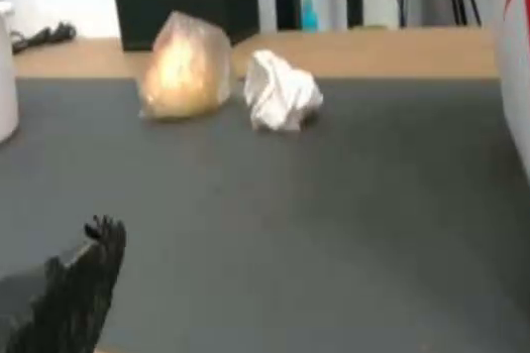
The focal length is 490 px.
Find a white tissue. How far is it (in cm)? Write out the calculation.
Position in the image: (282, 94)
Edge pixels: (244, 86), (322, 98)
Apparent span = sqrt((322 - 244)^2 + (98 - 86)^2) = 79 px
Real span: about 7.1 cm
Depth = focal length * real span / apparent span = 490 * 7.1 / 79 = 44.0 cm
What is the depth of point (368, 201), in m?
0.318
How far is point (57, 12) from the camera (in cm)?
100.1
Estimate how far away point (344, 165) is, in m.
0.363
